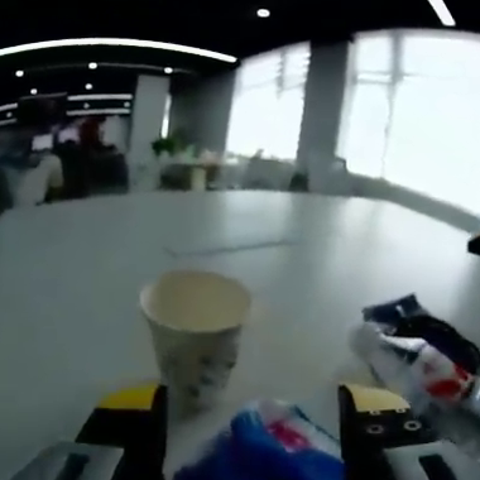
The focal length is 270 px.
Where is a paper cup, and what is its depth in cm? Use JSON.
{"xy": [196, 310], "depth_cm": 19.5}
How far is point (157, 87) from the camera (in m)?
4.360
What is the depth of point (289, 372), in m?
0.223
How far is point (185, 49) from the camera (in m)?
2.876
